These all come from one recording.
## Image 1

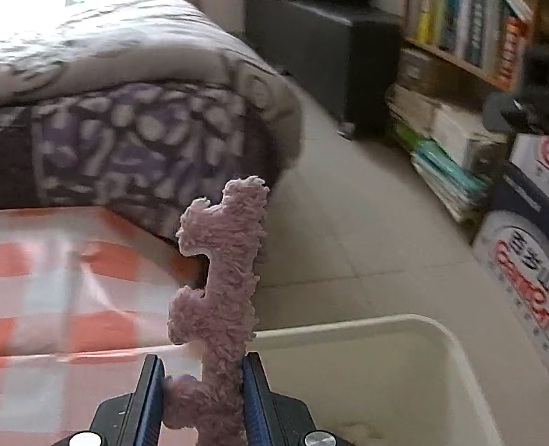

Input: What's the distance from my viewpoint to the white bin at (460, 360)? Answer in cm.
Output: 29.4 cm
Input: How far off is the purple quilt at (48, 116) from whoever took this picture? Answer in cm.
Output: 43.8 cm
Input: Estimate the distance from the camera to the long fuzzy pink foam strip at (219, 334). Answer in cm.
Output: 11.6 cm
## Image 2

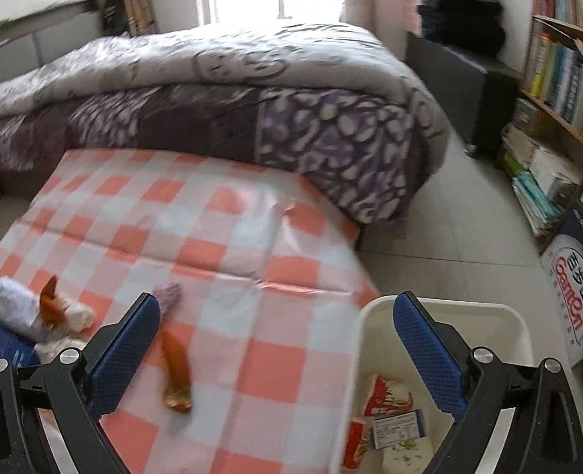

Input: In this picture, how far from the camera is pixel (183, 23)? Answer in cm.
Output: 193.3 cm
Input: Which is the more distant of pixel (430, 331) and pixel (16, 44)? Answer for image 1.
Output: pixel (16, 44)
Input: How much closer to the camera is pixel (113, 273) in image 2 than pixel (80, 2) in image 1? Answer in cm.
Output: 167.4 cm
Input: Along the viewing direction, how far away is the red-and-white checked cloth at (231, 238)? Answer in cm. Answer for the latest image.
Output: 35.2 cm
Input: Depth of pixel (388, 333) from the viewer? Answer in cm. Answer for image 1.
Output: 32.3 cm
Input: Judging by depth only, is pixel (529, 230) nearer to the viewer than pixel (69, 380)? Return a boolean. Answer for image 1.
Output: false
